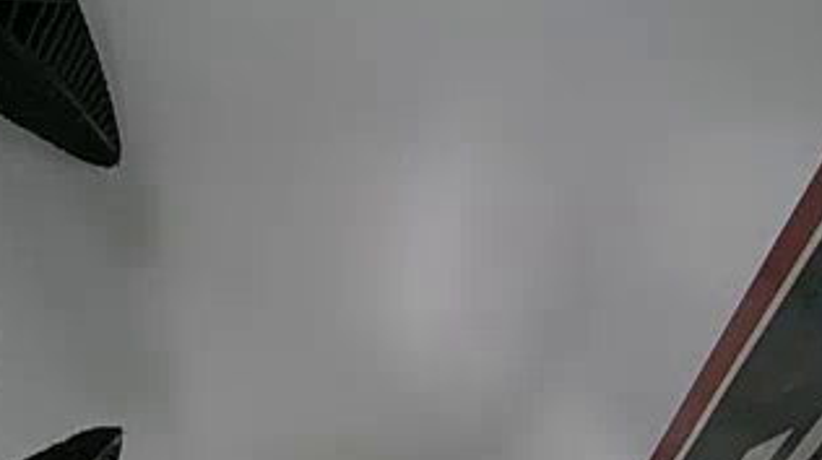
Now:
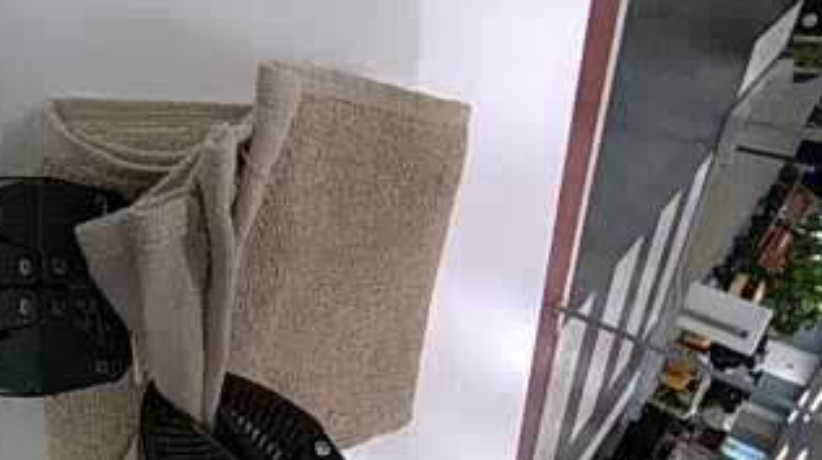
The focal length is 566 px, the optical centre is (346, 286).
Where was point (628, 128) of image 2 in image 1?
[808, 317]
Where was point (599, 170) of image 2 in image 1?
[758, 350]
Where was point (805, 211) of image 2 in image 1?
out of view
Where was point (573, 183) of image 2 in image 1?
[722, 355]
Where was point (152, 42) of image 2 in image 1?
[325, 390]
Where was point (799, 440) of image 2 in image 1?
out of view
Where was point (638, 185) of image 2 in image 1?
[802, 378]
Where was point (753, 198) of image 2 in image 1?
out of view
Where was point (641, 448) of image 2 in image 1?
out of view
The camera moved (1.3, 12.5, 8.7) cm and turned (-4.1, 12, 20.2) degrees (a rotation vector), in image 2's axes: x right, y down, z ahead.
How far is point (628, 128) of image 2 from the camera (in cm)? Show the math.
Same point in image 1: (808, 317)
Lens distortion: small
Corrected for the turn = (808, 317) rotated by (4.1, -12, -20.2) degrees = (620, 153)
Disparity in y = 153 − 128 = 25 px
Pixels from centre = 153 − 286 = -133 px
Depth = (focal length × move down − pixels from centre × move ahead) / disparity = (566 × 12.5 − (-133) × 8.7) / 25 = (7075 − (-1157.1)) / 25 = 8232.1 / 25 = 329.3 cm
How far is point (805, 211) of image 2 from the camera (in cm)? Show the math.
Same point in image 1: out of view, so can't triangulate
Depth by eye ≈ 767.0 cm
